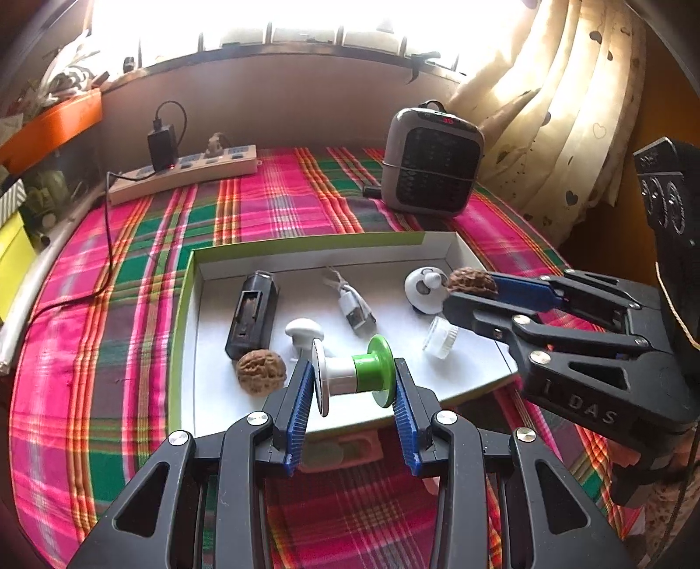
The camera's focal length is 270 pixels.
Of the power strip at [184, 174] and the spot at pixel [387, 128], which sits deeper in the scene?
spot at pixel [387, 128]

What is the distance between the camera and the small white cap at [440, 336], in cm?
17.5

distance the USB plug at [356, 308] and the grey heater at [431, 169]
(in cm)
19.4

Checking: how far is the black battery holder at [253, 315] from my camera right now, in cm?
16.7

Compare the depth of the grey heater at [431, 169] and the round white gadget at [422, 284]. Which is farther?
grey heater

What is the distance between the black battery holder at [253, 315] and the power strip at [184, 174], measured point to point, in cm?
30.3

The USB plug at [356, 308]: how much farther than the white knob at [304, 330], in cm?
3.0

